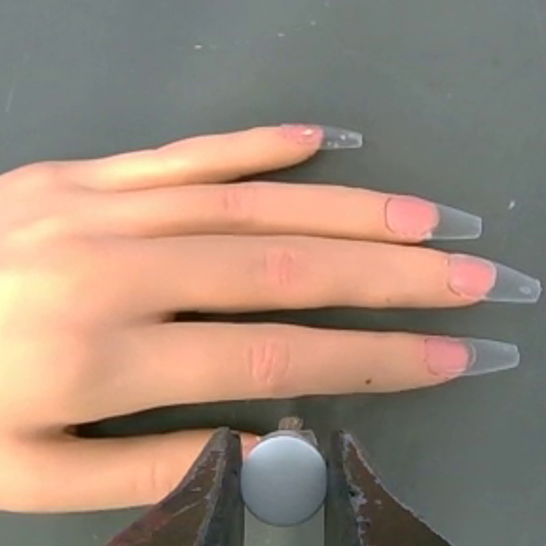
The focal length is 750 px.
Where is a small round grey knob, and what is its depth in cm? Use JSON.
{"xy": [285, 467], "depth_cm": 12.5}
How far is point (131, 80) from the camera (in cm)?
20.7
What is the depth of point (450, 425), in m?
0.177
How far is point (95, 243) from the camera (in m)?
0.168
